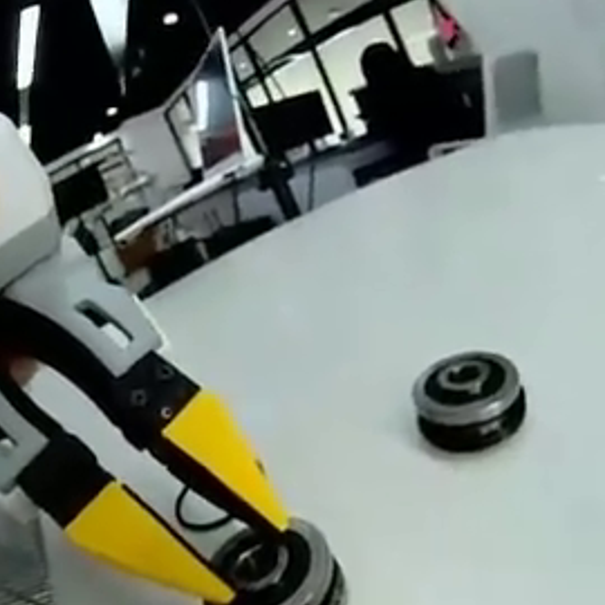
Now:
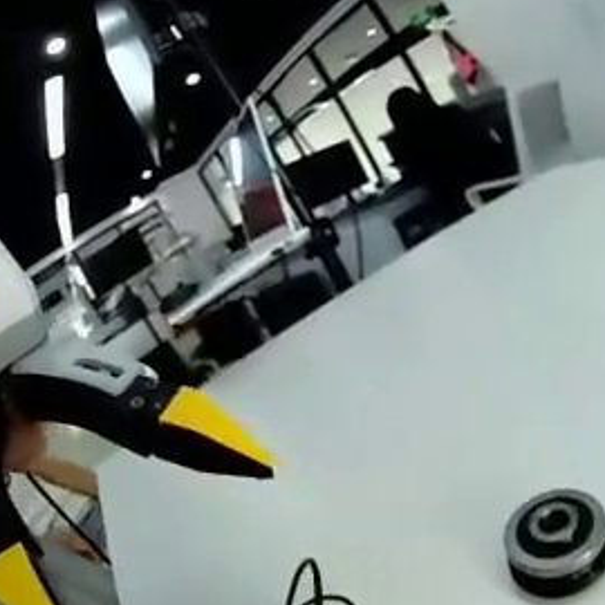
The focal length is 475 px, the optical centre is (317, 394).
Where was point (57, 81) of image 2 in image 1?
[33, 11]
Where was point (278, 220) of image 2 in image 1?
[235, 149]
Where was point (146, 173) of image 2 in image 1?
[112, 110]
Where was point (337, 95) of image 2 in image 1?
[314, 48]
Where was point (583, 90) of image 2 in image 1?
[563, 67]
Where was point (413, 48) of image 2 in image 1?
[397, 8]
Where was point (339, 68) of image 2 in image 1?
[320, 21]
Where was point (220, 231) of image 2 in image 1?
[179, 173]
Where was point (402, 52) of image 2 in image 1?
[385, 12]
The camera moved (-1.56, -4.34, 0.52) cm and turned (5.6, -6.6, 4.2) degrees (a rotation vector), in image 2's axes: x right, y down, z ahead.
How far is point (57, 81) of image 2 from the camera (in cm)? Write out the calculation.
In image 1: (33, 11)
Lens distortion: too large to triangulate
Estimated depth ≈ 198.0 cm
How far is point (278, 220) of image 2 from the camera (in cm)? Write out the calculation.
In image 1: (235, 149)
Lens distortion: too large to triangulate
Estimated depth ≈ 72.9 cm
